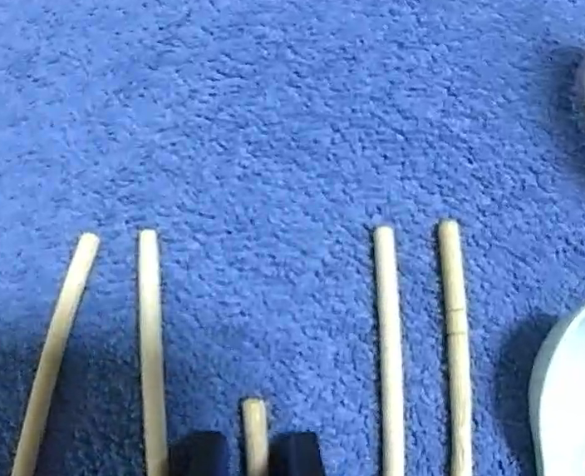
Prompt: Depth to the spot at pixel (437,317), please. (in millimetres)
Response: around 138 millimetres

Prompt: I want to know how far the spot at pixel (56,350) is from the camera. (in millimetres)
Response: around 111 millimetres

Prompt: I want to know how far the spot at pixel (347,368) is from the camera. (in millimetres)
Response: around 128 millimetres

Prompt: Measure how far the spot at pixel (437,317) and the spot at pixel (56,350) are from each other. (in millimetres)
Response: around 101 millimetres

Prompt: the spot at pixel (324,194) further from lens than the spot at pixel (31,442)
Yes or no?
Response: yes

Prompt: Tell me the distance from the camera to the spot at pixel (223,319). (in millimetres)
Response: around 125 millimetres

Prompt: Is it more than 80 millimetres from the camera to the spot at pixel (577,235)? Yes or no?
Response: yes

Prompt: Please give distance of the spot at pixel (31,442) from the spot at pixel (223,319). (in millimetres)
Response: around 57 millimetres

